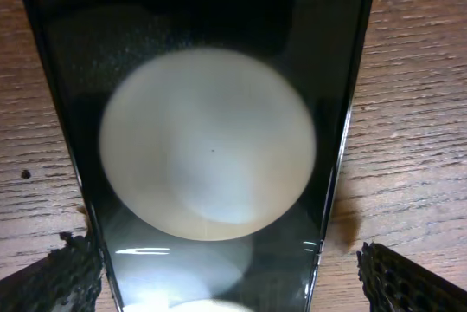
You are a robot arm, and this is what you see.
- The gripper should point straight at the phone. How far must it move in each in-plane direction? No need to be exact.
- 1 centimeter right; 1 centimeter down
